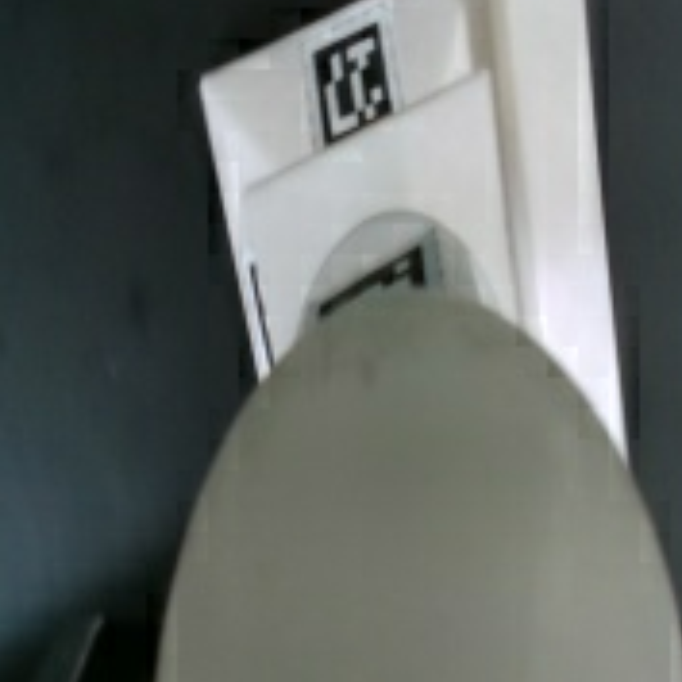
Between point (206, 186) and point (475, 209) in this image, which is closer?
point (475, 209)

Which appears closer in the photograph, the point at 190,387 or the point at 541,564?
the point at 541,564

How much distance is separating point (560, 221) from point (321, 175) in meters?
0.074

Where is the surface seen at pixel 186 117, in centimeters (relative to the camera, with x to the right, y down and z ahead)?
(-4.8, -3.9, 19.1)

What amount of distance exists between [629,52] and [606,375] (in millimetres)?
61

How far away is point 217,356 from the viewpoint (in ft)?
0.669

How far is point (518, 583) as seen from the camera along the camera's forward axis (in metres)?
0.067

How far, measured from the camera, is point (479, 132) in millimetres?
132

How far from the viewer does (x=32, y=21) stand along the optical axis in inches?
7.35

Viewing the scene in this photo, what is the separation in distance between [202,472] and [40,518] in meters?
0.055

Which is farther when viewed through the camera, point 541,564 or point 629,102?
point 629,102

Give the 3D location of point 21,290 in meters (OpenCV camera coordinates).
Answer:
(-0.102, -0.009, 0.200)

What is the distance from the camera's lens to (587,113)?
6.39 inches

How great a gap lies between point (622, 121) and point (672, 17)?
0.023m

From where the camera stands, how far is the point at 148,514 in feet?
0.699

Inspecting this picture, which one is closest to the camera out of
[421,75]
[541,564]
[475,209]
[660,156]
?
[541,564]

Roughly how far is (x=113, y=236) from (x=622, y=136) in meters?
0.164

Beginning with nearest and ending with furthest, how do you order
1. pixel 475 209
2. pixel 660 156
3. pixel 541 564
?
1. pixel 541 564
2. pixel 475 209
3. pixel 660 156

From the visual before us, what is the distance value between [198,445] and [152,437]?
0.015 metres

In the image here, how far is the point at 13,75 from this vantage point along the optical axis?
18.9 cm

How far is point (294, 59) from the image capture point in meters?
0.180

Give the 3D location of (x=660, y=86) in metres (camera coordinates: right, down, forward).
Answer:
(0.102, -0.046, 0.191)

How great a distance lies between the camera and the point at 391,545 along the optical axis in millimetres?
69
